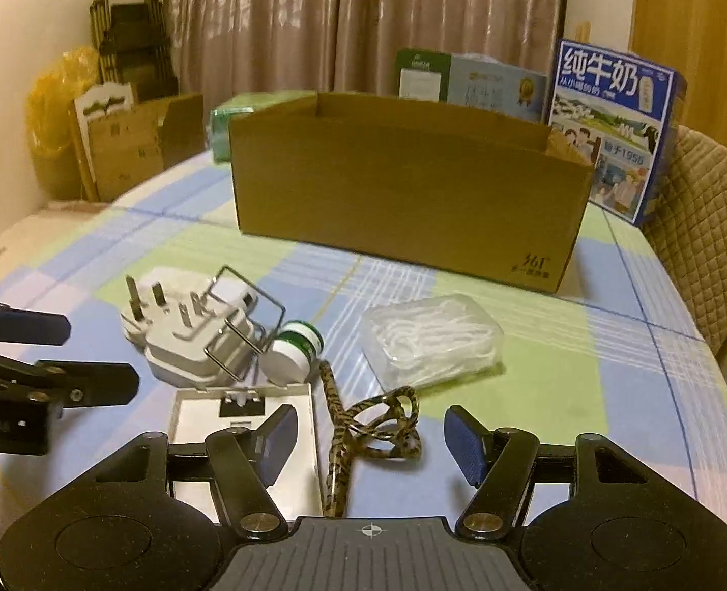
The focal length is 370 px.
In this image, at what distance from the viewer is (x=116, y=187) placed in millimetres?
1167

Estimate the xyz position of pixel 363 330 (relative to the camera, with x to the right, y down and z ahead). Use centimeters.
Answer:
(0.0, 2.3, 25.2)

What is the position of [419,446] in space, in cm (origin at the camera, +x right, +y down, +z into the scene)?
(2.9, 7.9, 18.6)

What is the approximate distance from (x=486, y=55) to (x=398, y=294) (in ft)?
4.379

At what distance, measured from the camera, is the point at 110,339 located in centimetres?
25.4

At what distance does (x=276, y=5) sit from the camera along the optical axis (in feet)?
4.279

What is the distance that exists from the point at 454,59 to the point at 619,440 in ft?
1.670

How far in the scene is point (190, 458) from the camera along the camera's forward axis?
79 millimetres

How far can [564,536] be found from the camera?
4.6 cm

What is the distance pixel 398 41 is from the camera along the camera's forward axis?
130.4 centimetres

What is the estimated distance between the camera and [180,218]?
441mm

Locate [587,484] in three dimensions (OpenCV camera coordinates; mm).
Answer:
(45, 37, 59)

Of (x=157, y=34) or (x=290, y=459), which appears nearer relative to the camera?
(x=290, y=459)

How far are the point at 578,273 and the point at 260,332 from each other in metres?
0.330

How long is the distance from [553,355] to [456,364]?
0.308 feet

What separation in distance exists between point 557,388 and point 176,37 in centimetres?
224.8

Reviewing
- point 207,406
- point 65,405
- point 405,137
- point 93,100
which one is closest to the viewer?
point 65,405

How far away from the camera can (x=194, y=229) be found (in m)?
0.411

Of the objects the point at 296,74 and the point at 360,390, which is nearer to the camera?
the point at 360,390

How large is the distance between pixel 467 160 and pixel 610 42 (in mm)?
696

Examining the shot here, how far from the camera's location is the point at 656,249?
1.916 feet

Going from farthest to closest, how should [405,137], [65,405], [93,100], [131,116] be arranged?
[93,100] → [131,116] → [405,137] → [65,405]
